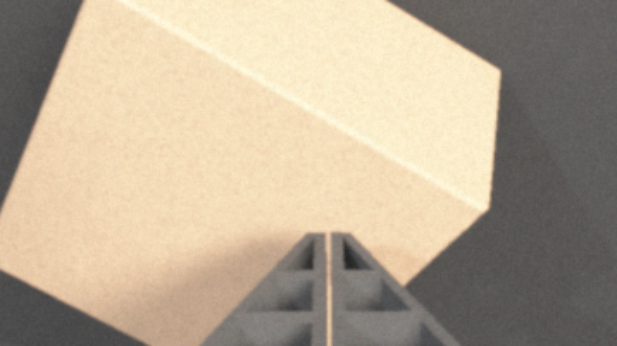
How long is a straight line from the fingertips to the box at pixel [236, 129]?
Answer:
1.1 inches
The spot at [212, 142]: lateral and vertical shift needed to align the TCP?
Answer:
left by 0.9 inches, up by 0.6 inches
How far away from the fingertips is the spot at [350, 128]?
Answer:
0.9 inches
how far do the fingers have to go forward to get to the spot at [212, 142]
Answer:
0.6 inches
